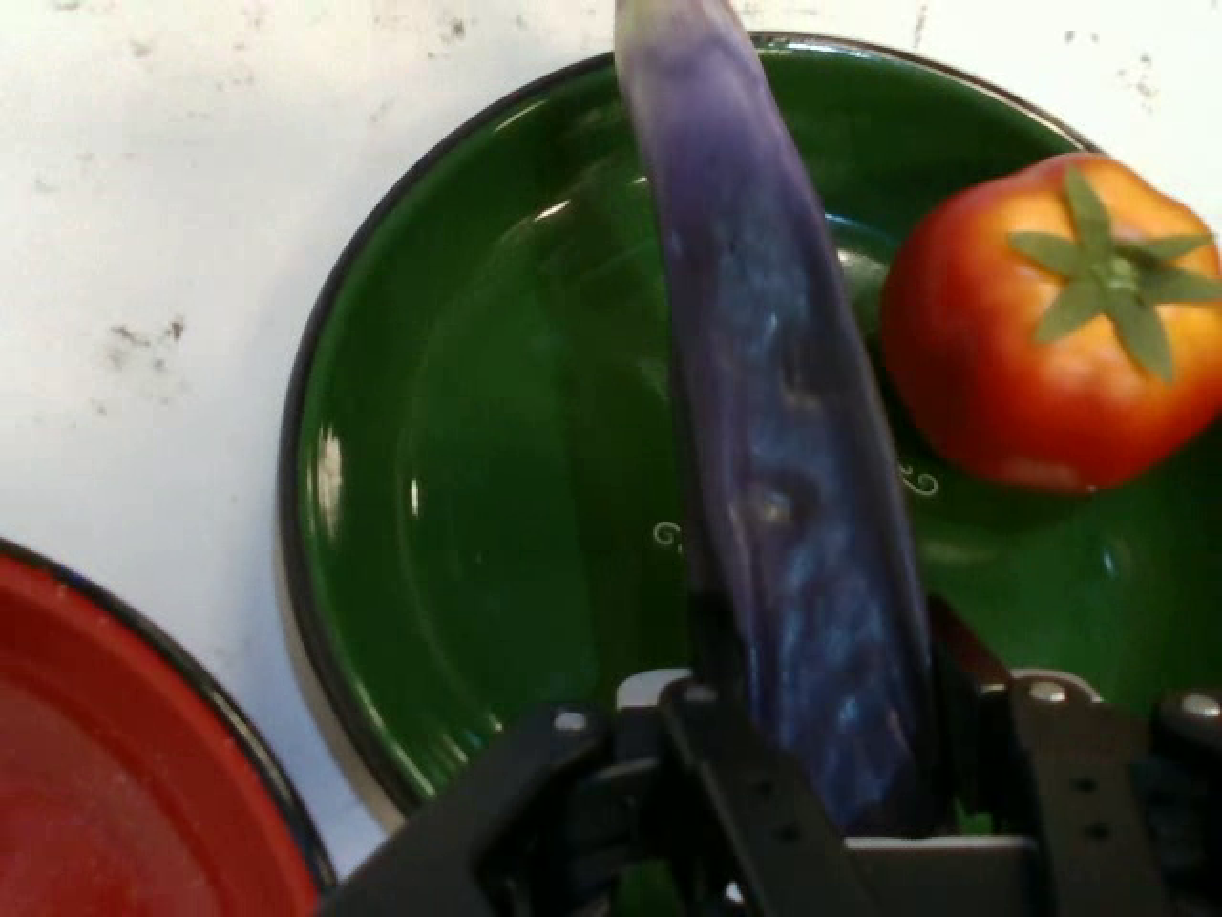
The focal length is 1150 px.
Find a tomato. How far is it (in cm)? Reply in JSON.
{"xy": [1051, 319], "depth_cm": 23.3}
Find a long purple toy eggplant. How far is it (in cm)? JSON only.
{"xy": [795, 505], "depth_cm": 16.9}
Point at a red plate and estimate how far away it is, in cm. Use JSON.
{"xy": [146, 803], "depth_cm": 23.3}
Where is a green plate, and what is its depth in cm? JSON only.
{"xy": [482, 495], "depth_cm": 27.1}
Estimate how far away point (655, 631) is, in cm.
26.4
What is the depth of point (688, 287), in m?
0.181
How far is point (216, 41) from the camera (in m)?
0.319
